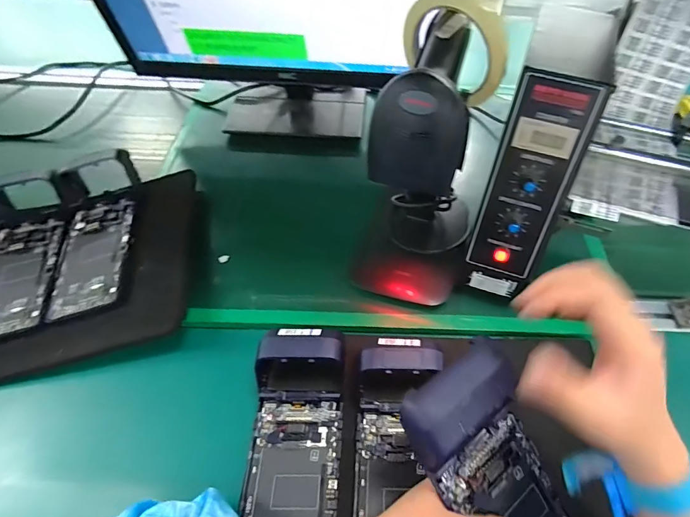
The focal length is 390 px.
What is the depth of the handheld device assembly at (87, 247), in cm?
43.9
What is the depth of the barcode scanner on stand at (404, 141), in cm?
37.6
